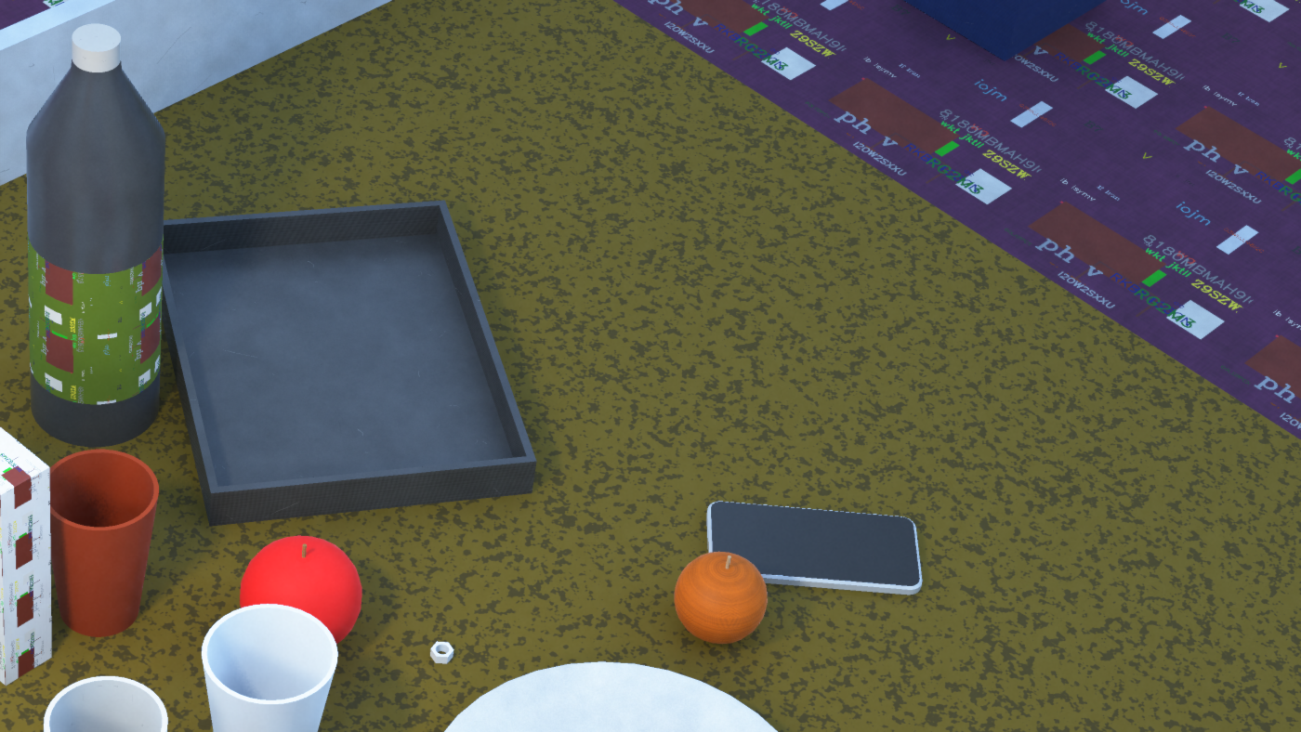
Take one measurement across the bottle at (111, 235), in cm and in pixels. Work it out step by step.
Actual span ~ 8.6 cm
Edge pixels: (28, 235), (163, 235)
Span in the image = 163 - 28 = 135 px
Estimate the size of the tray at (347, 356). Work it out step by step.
Actual span ~ 22.8 cm
Edge pixels: (175, 374), (495, 341)
Span in the image = sqrt((495 - 175)**2 + (374 - 341)**2) = 322 px
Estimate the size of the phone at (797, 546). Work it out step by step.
Actual span ~ 14.7 cm
Edge pixels: (707, 539), (918, 556)
Span in the image = sqrt((918 - 707)**2 + (556 - 539)**2) = 212 px
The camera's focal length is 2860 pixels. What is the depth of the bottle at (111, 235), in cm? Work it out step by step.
Depth = focal length * actual span / span in the image = 2860 * 8.6 / 135 = 182.2 cm
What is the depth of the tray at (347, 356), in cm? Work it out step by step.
Depth = focal length * actual span / span in the image = 2860 * 22.8 / 322 = 202.5 cm
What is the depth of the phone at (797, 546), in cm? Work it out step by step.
Depth = focal length * actual span / span in the image = 2860 * 14.7 / 212 = 198.3 cm
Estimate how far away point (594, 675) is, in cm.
182.8
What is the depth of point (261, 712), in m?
1.686
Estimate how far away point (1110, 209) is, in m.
3.444
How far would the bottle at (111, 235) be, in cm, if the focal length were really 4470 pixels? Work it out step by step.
Depth = focal length * actual span / span in the image = 4470 * 8.6 / 135 = 284.8 cm
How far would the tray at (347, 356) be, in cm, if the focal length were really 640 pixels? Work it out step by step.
Depth = focal length * actual span / span in the image = 640 * 22.8 / 322 = 45.3 cm
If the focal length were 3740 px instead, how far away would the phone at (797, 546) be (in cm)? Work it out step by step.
Depth = focal length * actual span / span in the image = 3740 * 14.7 / 212 = 259.3 cm
